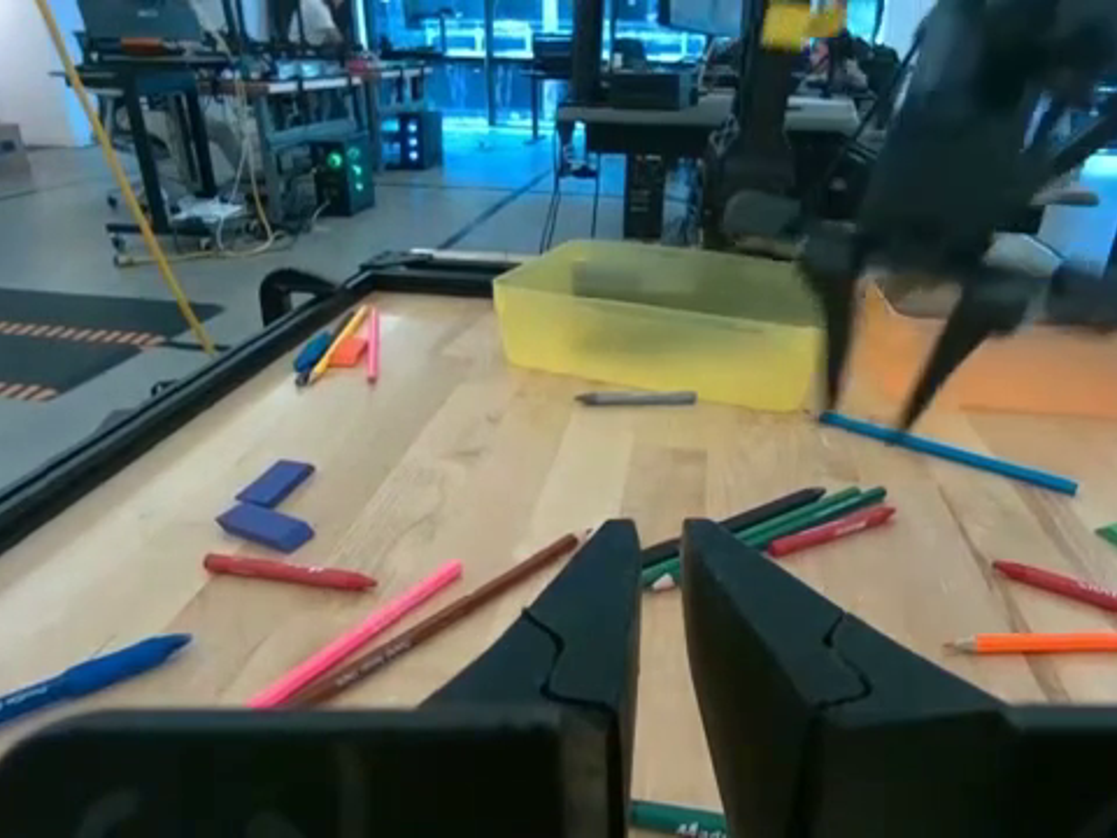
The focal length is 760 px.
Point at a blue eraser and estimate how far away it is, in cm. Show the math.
Location: (273, 485)
Edges: (251, 503), (304, 460)
Apparent span = sqrt((304 - 251)**2 + (503 - 460)**2) = 68 px
True span ~ 4.1 cm
Depth = focal length * true span / apparent span = 760 * 4.1 / 68 = 45.8 cm
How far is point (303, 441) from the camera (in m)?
0.491
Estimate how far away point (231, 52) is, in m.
3.908
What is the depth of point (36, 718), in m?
0.285
